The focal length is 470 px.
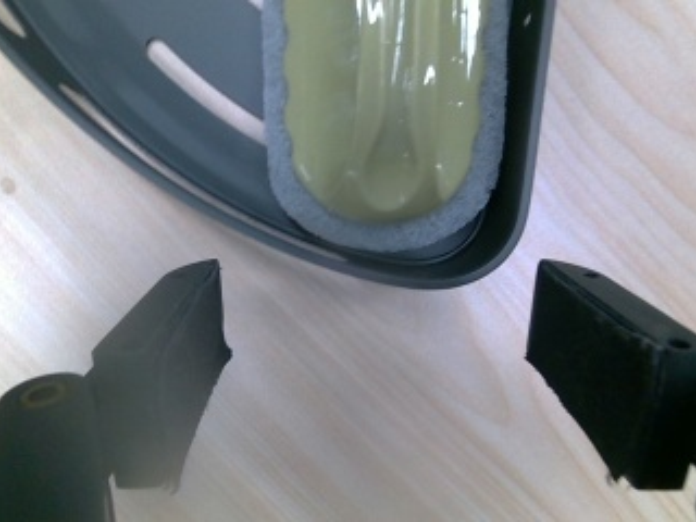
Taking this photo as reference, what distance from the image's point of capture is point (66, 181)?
0.180 m

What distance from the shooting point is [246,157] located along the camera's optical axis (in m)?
0.180

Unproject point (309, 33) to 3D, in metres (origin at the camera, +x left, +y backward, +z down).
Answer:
(0.012, -0.143, -0.069)

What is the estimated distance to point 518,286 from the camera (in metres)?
0.192

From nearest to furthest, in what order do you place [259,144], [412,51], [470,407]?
[412,51]
[259,144]
[470,407]

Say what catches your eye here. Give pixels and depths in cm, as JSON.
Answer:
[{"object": "sponge", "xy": [386, 107], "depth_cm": 13.9}]

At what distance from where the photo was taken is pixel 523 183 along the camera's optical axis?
145 mm

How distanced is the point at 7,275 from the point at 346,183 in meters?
0.146

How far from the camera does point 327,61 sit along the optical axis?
142mm

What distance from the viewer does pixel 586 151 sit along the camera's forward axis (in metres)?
0.185

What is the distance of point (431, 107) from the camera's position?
5.64 inches

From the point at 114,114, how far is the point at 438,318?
148 mm

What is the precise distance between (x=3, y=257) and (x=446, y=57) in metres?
0.183

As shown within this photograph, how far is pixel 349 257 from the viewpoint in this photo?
16.3 cm

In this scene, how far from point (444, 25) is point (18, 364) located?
8.13 inches

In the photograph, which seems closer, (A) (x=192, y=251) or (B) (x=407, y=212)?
(B) (x=407, y=212)

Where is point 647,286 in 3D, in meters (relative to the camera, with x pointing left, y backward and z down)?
(-0.121, -0.194, 0.010)
